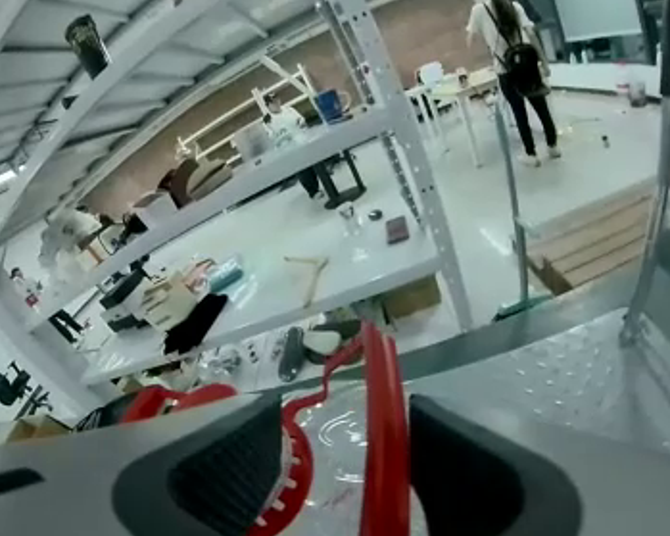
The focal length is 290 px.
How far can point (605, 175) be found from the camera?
1.599 metres

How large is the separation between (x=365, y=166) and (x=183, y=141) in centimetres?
384.5

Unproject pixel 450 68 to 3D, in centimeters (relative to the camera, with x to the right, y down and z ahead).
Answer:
(212.2, -368.5, 449.5)

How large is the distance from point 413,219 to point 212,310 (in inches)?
33.86

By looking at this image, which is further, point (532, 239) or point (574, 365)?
point (532, 239)

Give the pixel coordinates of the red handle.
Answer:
(381, 450)

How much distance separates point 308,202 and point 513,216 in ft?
10.666

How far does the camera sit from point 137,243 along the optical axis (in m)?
0.794

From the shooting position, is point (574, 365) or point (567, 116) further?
point (567, 116)

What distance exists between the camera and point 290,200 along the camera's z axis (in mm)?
4151

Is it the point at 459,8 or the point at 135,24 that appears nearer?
the point at 135,24

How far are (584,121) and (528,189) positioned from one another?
1.600m

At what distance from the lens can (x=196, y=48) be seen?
0.729m

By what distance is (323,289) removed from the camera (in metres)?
0.915

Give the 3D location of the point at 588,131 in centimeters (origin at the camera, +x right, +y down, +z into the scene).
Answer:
(252.8, -134.3, 216.3)

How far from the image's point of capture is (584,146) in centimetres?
199.1

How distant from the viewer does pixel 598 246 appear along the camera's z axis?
3.357ft

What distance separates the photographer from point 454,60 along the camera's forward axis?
14.501 feet
